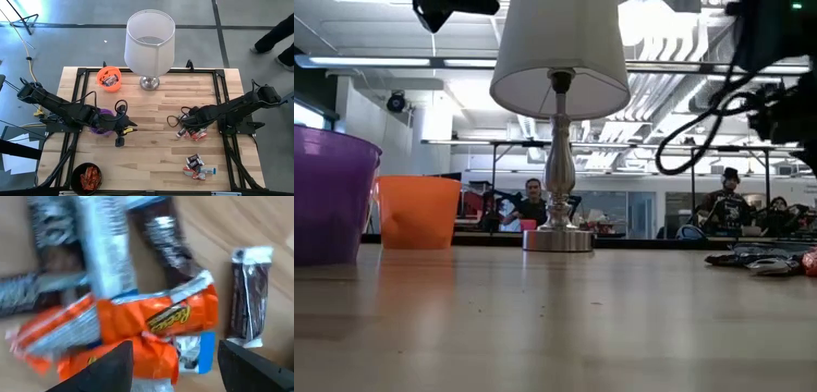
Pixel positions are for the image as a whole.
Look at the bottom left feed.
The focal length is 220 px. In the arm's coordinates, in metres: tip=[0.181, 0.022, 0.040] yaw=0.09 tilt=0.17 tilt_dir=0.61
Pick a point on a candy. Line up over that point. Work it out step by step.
Candy: at (141, 325)
Going straight down, the gripper lands at: (166, 325)
Gap right in the picture ≈ -0.017 m
Gap up in the picture ≈ 0.003 m
Picture right, in the arm's axes = (cos(yaw), sin(yaw)) = (cos(0.09), sin(0.09)) = (0.996, 0.090)
Picture up, in the arm's axes = (-sin(yaw), cos(yaw)) = (-0.090, 0.996)
Move = gap right × picture right + gap up × picture up = -0.017 × (0.996, 0.090) + 0.003 × (-0.090, 0.996) = (-0.017, 0.001) m
New position = tip + move = (0.181, 0.022) + (-0.017, 0.001) = (0.164, 0.023) m
Distance to move = √((-0.017)² + 0.001²) = 0.017 m
Lined up before moving (within 0.02 m)? 0.017 < 0.02, so yes
